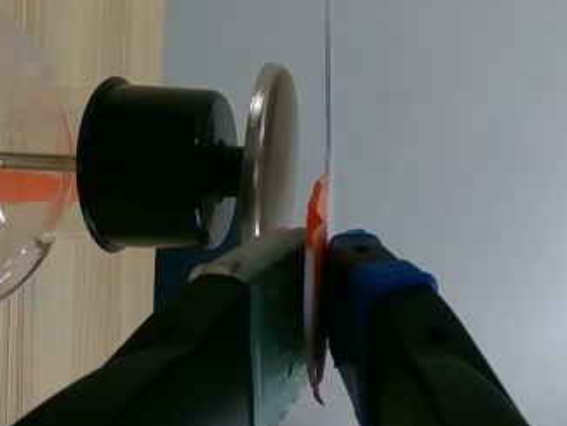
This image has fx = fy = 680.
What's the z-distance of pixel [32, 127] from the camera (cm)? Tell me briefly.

Approximately 14.9 cm.

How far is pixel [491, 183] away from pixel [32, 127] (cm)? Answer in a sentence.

It's about 132.5 cm.

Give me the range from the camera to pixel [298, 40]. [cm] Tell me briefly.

Estimated at 117.4 cm.

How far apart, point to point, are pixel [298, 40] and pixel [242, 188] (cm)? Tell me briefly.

Looks like 106.9 cm.

